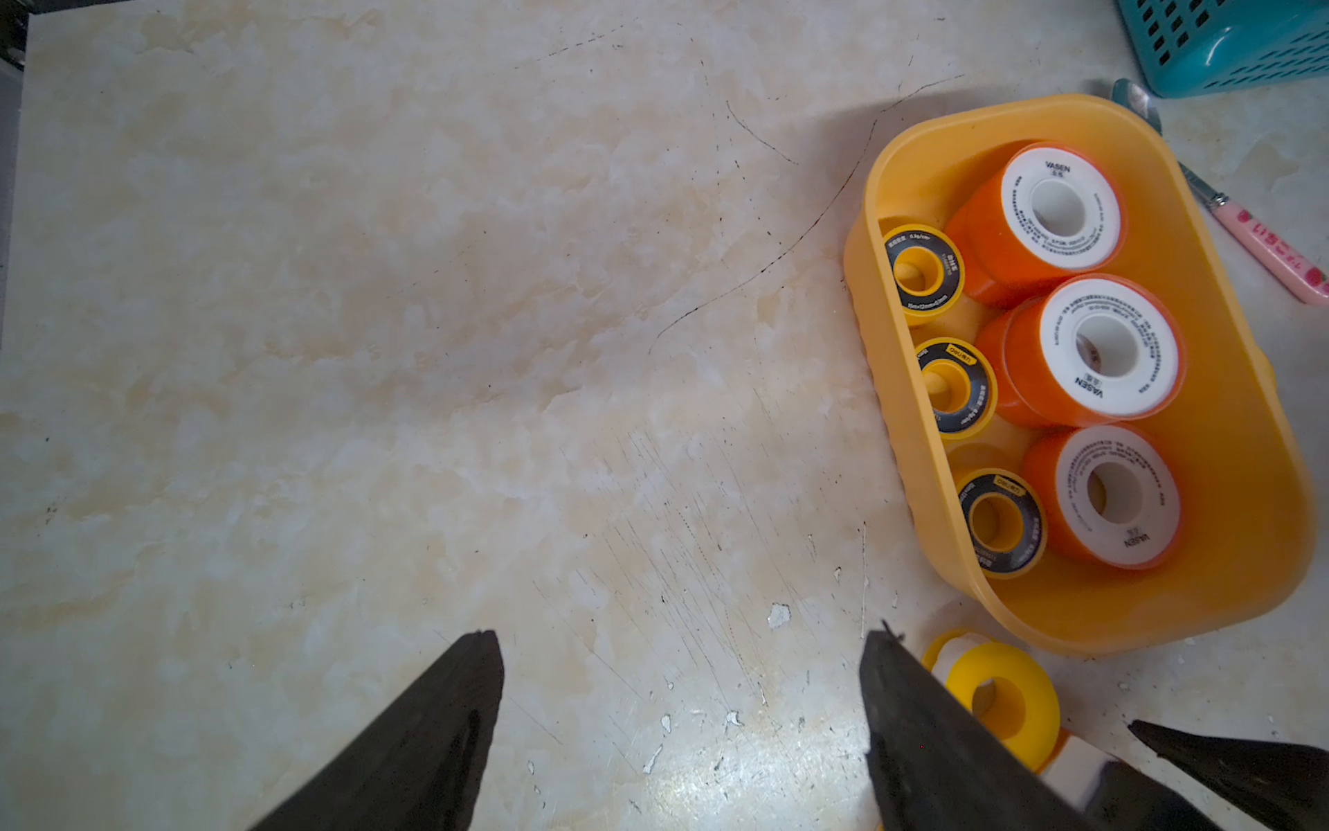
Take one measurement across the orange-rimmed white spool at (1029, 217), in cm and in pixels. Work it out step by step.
Real size ≈ 6.3 cm
Opposite edges: (1006, 163), (1058, 281)
Size in the image = √((1058 − 1006)² + (281 − 163)²) = 129 px
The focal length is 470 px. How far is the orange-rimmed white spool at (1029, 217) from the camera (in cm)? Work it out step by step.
Depth = focal length × real size / size in the image = 470 × 6.3 / 129 = 23.0 cm
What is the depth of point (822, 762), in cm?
24.3
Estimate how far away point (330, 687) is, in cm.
24.9
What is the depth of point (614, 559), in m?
0.259
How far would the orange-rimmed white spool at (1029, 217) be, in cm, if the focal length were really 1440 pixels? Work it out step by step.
Depth = focal length × real size / size in the image = 1440 × 6.3 / 129 = 70.3 cm
